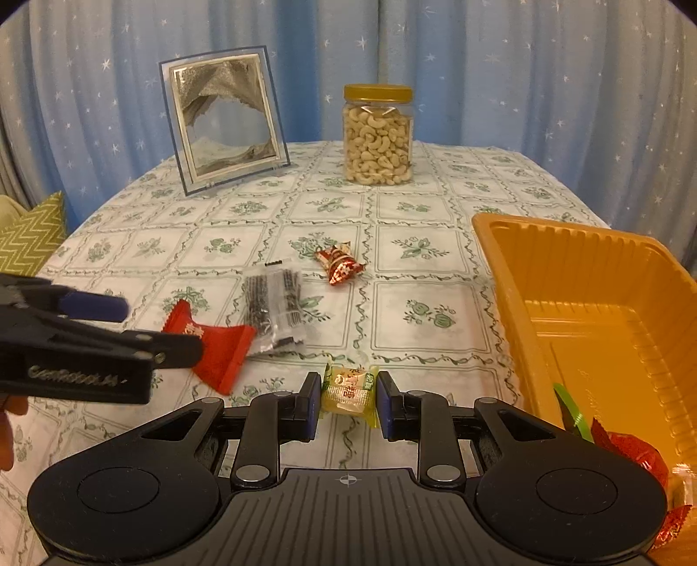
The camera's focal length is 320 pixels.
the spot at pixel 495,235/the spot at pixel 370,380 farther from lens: spot at pixel 495,235
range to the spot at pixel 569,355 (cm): 19.6
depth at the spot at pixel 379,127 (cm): 37.3
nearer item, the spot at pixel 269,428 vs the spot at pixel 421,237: spot at pixel 269,428
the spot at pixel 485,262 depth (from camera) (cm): 28.1
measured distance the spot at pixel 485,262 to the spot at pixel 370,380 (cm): 19.8
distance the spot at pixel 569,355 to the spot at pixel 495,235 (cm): 10.5
